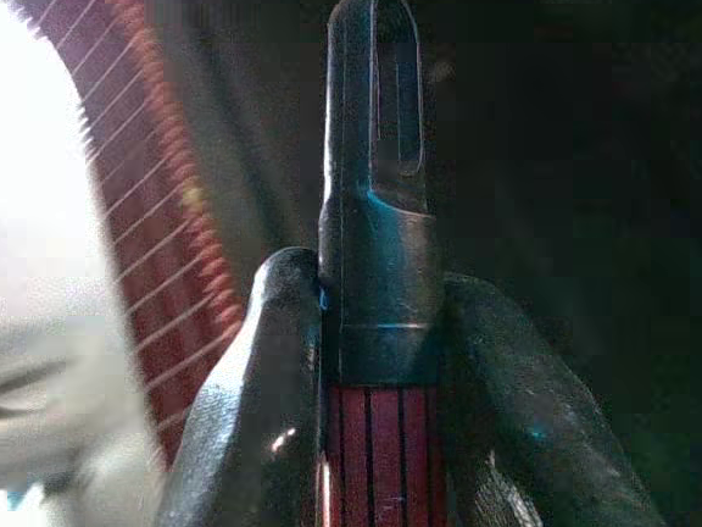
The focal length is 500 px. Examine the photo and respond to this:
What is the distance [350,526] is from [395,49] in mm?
83

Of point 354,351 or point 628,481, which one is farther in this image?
point 354,351

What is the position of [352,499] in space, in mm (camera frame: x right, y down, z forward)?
(0, 36, 75)

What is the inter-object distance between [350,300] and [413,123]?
0.037 metres

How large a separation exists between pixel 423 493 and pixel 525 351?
2.7 cm

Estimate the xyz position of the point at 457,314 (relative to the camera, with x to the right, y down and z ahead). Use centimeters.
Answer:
(1.6, 0.8, 7.6)

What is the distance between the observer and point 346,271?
8.0 cm

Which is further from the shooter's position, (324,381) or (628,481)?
(324,381)

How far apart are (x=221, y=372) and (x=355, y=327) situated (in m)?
0.023

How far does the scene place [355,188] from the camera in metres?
0.082

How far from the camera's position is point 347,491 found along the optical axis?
7.6 cm

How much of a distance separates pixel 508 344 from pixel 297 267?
3.4cm

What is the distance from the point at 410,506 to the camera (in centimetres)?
7.4

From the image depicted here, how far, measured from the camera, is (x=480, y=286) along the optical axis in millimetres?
81

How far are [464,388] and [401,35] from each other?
0.066 m

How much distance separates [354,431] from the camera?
7.7 cm

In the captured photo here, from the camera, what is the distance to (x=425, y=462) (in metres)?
0.076

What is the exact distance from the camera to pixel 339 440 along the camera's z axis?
0.253 feet

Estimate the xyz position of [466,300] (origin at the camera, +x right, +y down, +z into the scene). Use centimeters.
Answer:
(1.8, 0.6, 7.7)

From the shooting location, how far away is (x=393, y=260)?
79 mm
